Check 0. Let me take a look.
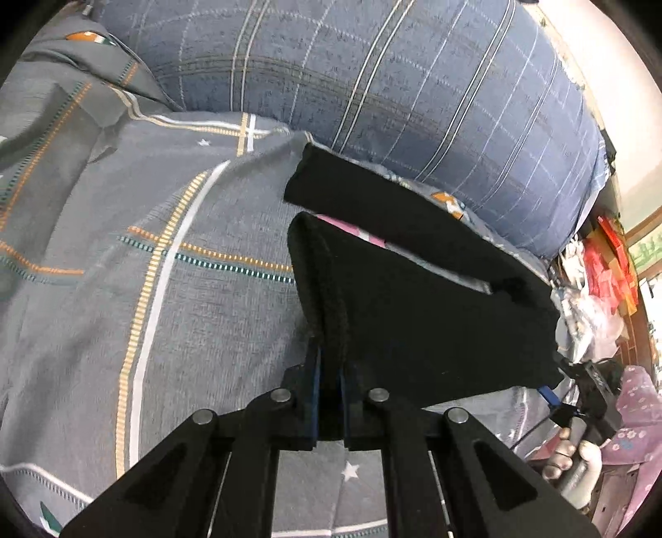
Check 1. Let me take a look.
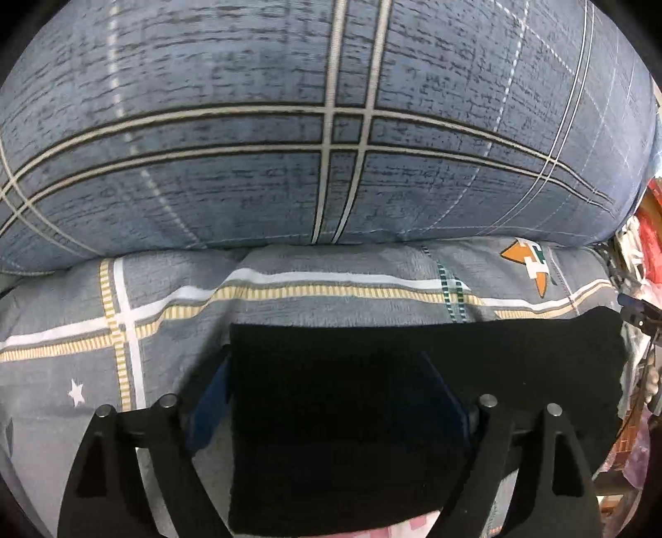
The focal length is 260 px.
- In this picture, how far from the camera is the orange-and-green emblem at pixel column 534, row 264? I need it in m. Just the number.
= 0.217
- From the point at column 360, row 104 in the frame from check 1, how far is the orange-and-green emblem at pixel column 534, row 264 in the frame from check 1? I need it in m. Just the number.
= 0.262
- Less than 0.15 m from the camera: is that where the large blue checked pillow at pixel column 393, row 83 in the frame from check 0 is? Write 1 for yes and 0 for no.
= 0
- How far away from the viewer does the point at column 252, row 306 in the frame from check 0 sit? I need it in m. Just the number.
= 0.189
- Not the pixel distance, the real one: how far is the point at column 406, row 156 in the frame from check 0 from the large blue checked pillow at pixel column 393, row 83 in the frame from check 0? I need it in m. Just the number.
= 0.119
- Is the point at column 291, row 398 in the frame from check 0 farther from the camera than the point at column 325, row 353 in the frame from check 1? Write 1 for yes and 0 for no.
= 0
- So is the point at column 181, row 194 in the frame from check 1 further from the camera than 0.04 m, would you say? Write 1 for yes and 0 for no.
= 1
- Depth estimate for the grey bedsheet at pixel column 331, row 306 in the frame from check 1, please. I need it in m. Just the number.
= 0.149
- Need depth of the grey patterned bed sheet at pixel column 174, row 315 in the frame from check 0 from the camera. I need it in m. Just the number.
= 0.158
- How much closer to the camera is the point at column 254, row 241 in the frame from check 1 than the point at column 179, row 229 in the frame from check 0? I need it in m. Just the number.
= 0.054
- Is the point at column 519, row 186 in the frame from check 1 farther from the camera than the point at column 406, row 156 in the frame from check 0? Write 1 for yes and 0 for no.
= 0
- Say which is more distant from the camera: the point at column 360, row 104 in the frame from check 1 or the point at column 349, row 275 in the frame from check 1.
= point at column 349, row 275 in the frame from check 1
